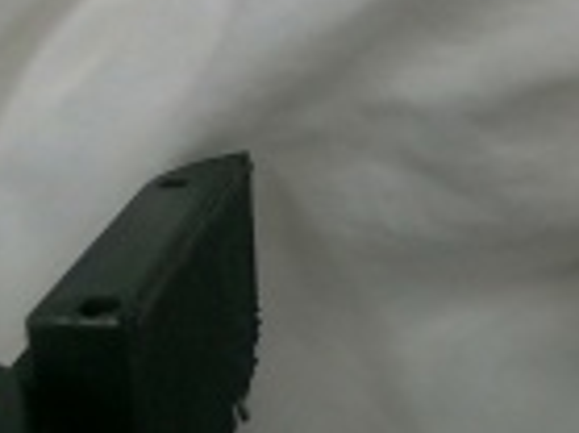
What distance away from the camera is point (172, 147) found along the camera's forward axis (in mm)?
116

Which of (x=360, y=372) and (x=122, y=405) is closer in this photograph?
(x=122, y=405)

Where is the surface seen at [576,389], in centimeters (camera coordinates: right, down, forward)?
(3.2, 1.9, 9.7)

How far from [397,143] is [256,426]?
3.7cm

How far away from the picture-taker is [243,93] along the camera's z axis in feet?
0.37

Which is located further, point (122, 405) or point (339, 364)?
point (339, 364)

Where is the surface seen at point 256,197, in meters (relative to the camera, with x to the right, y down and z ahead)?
(-0.004, -0.002, 0.118)

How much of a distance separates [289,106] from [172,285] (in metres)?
0.04

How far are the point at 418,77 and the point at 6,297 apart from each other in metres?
0.06

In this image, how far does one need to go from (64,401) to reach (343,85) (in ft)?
0.19

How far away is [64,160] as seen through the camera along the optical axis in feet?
0.39

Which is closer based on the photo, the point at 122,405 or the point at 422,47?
the point at 122,405

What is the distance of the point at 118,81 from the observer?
126mm

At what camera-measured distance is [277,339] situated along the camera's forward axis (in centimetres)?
11.0

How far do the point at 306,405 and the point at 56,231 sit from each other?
0.04 metres

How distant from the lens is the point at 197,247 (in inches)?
3.36

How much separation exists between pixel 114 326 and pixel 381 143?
5.0 cm

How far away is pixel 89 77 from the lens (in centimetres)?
13.1

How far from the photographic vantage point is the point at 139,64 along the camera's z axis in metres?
0.13

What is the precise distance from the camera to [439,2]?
113mm

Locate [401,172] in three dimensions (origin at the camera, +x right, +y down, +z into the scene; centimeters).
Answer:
(1.4, -0.5, 10.9)
